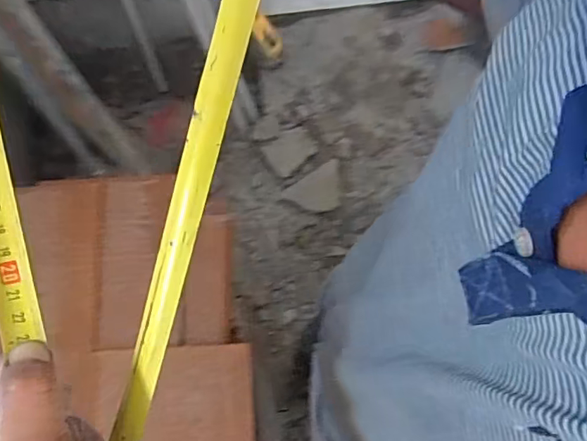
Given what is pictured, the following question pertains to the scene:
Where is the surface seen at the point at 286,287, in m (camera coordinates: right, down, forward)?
(-0.022, 0.198, 1.429)

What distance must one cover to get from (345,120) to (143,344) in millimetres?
1435

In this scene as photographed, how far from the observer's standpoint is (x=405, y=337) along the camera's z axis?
0.293 m

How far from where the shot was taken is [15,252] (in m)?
0.209

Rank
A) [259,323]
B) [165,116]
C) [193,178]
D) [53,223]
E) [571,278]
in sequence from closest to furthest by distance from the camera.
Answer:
[571,278], [193,178], [53,223], [259,323], [165,116]

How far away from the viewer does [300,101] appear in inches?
64.15

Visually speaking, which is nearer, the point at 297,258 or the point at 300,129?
the point at 297,258

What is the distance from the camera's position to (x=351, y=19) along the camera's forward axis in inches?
66.16

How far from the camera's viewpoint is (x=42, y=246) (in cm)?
60.2

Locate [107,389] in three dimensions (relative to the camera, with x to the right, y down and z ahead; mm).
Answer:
(-217, 198, 550)

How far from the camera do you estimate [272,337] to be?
4.554ft

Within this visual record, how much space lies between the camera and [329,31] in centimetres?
166.5

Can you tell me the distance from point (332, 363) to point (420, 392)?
0.505 feet

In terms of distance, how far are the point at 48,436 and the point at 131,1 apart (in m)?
1.423

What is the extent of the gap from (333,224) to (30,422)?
134.0 cm

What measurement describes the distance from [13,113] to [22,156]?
5.49 inches

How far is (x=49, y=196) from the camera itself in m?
0.622

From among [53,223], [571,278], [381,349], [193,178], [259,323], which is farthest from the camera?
[259,323]

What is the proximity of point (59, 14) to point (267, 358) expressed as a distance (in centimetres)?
109.0

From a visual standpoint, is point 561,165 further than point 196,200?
No

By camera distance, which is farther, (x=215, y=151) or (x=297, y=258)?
(x=297, y=258)

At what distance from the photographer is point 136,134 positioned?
5.152 ft

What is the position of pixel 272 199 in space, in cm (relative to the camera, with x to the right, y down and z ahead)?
(-6.7, -6.1, 152.7)
